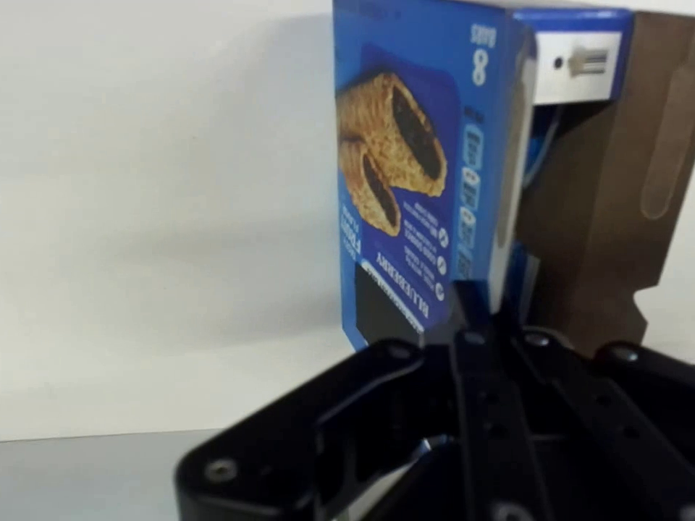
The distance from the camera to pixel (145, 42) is 260 mm.
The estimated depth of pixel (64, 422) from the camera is 336 mm.
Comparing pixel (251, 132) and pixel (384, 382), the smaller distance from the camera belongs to pixel (384, 382).
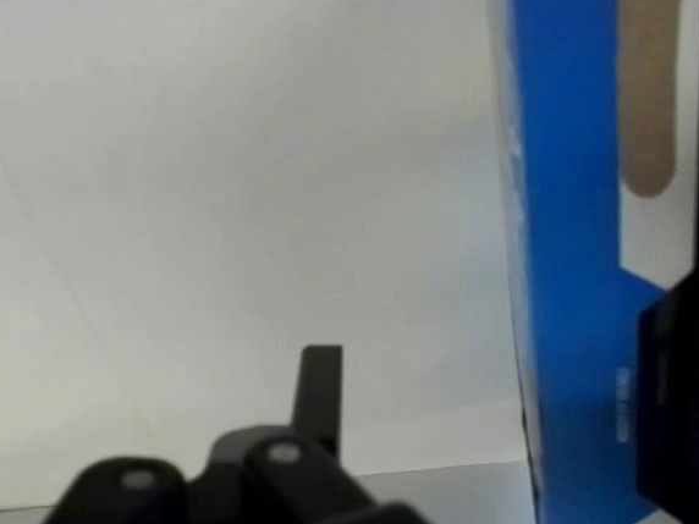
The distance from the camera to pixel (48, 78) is 291 mm.
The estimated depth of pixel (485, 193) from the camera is 307 mm.
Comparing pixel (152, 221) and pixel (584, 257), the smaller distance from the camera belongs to pixel (584, 257).
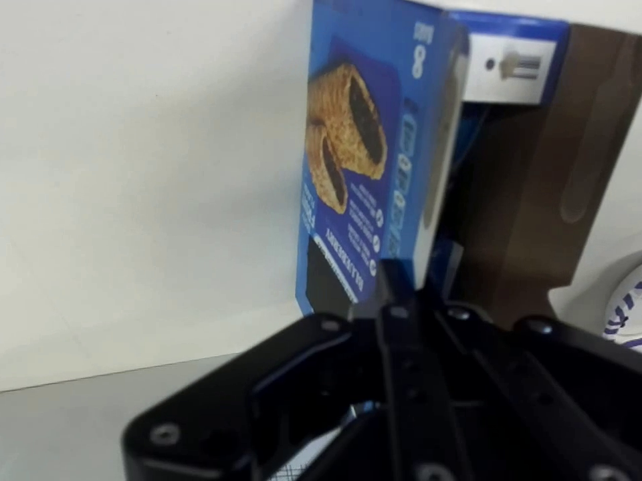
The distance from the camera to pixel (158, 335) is 339 mm.
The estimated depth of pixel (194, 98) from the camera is 261 mm.
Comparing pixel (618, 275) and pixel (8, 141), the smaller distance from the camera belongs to pixel (8, 141).
